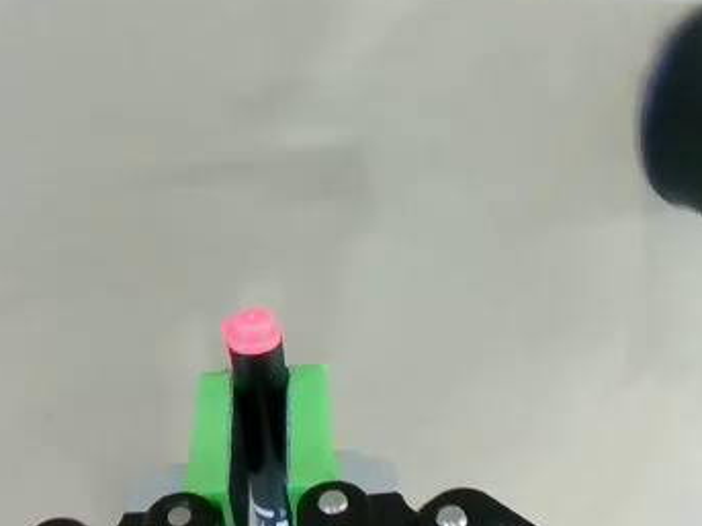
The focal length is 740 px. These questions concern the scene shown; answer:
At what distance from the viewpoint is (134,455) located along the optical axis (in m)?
0.23

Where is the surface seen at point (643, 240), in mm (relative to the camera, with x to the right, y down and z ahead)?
(115, -7, 276)

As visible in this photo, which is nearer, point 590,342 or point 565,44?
point 565,44

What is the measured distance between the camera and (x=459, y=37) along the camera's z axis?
21.2 cm

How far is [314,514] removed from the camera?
0.10m

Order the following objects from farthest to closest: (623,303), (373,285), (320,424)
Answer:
(623,303) → (373,285) → (320,424)

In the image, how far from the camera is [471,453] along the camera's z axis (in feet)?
0.95

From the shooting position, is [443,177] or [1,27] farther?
[443,177]

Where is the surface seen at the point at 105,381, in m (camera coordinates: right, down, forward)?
(-0.074, 0.037, 0.217)

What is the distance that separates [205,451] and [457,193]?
0.445ft

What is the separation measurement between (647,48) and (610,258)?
8.0cm

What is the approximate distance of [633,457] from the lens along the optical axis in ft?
1.10

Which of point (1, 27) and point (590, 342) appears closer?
point (1, 27)

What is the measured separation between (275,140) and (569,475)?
214 millimetres

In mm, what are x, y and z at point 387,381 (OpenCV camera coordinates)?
(13, 41, 257)

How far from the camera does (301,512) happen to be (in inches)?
4.17

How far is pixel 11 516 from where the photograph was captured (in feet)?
0.74

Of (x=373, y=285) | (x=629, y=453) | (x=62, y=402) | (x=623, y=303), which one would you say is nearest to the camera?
(x=62, y=402)

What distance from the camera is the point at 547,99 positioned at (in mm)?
233

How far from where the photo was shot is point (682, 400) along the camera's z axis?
333 millimetres

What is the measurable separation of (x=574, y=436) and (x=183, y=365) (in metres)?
0.18

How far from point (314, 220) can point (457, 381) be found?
0.09 meters

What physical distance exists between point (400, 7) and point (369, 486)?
5.29 inches
